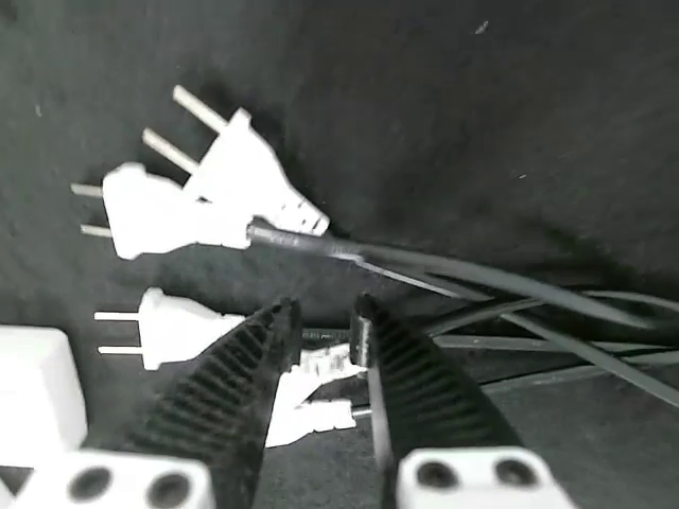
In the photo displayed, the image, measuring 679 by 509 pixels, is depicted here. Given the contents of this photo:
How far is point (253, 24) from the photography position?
119 mm

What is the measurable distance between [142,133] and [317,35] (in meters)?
0.06

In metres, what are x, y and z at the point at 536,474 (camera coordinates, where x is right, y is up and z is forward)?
(0.031, -0.034, 0.073)

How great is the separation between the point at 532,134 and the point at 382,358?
0.07 metres

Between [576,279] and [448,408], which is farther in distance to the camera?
[576,279]

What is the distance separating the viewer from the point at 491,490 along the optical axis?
2.78 inches

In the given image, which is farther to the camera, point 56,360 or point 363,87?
point 56,360

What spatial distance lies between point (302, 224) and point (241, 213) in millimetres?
17

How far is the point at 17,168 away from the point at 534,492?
0.508 ft

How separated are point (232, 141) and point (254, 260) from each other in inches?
1.60

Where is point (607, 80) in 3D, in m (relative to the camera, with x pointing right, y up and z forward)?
(0.066, 0.040, 0.116)

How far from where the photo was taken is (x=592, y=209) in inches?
5.16

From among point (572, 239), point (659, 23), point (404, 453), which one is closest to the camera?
point (404, 453)

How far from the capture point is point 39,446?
0.17 m

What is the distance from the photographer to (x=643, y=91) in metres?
0.12

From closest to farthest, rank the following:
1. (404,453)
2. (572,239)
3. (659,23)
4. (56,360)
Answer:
(404,453), (659,23), (572,239), (56,360)

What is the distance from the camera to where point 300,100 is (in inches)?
4.96

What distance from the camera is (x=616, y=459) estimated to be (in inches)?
6.77

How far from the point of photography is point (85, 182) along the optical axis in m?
0.14

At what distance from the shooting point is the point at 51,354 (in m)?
0.16

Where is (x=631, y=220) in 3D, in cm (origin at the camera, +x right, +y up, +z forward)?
(8.1, 0.7, 13.1)

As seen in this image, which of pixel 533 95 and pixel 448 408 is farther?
pixel 533 95

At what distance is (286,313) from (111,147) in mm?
70
